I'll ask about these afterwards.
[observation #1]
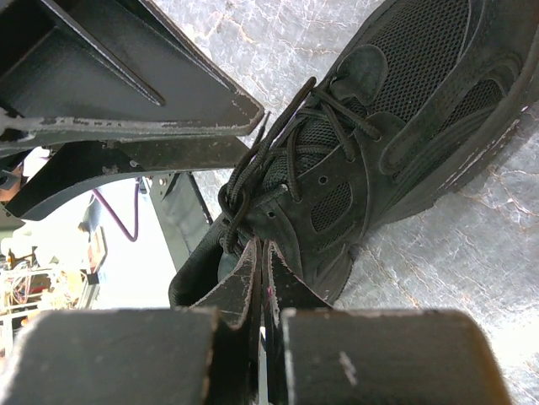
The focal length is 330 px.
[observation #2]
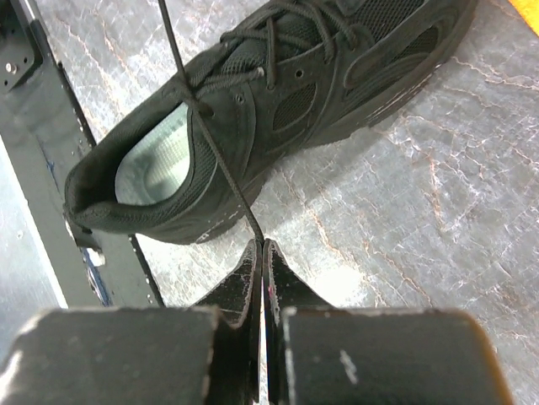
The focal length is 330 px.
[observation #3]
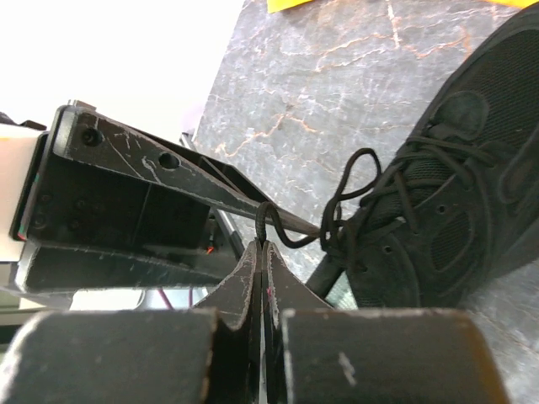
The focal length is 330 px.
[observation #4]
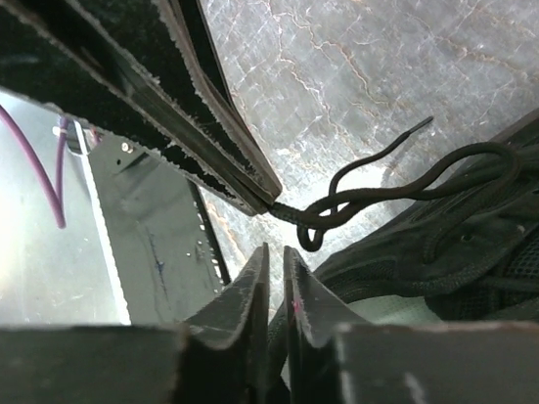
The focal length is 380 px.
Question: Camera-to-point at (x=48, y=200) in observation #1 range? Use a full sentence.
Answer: In camera coordinates, the point at (x=48, y=200) in observation #1 has a depth of 0.163 m.

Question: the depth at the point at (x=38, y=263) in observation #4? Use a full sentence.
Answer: The point at (x=38, y=263) in observation #4 has a depth from the camera of 0.454 m.

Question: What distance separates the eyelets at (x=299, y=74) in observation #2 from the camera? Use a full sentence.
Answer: The eyelets at (x=299, y=74) in observation #2 sits 0.158 m from the camera.

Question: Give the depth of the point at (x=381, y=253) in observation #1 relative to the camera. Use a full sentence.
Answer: Relative to the camera, the point at (x=381, y=253) in observation #1 sits at a depth of 0.233 m.

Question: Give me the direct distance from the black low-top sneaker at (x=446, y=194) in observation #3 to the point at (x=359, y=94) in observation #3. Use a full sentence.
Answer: From the black low-top sneaker at (x=446, y=194) in observation #3 to the point at (x=359, y=94) in observation #3 it is 0.204 m.

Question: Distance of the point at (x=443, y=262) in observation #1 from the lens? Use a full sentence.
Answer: Along the camera's viewing axis, the point at (x=443, y=262) in observation #1 is 0.201 m out.

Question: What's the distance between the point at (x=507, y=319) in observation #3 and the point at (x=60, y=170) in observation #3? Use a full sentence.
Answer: A straight line from the point at (x=507, y=319) in observation #3 to the point at (x=60, y=170) in observation #3 would be 0.259 m long.

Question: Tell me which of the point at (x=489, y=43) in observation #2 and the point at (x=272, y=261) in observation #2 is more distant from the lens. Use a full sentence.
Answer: Depth comparison of the point at (x=489, y=43) in observation #2 and the point at (x=272, y=261) in observation #2: the farther is the point at (x=489, y=43) in observation #2.

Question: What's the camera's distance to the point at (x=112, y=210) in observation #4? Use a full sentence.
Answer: The camera sees the point at (x=112, y=210) in observation #4 at a depth of 0.386 m.

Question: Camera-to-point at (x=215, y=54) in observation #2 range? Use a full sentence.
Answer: Seen from the camera, the point at (x=215, y=54) in observation #2 lies at a depth of 0.161 m.

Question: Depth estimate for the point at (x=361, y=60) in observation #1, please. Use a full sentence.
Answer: The point at (x=361, y=60) in observation #1 lies at roughly 0.155 m from the camera.

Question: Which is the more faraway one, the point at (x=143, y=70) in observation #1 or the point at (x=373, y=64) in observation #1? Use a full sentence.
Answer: For the point at (x=143, y=70) in observation #1 versus the point at (x=373, y=64) in observation #1, the deeper object is the point at (x=373, y=64) in observation #1.

